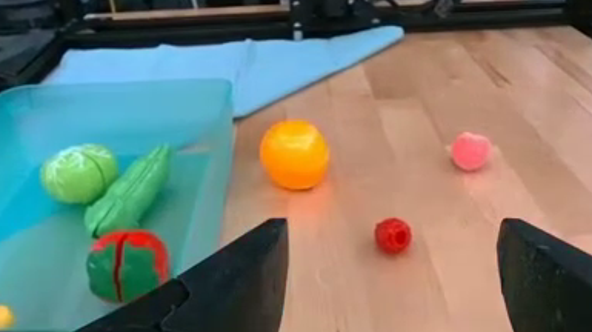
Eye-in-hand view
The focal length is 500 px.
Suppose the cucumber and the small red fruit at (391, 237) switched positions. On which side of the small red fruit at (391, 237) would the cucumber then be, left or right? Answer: Right.
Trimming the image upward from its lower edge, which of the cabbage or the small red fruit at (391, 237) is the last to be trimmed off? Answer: The cabbage.
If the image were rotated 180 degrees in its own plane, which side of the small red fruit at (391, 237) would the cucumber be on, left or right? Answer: Right.
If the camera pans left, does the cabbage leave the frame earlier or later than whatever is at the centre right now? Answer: Later.
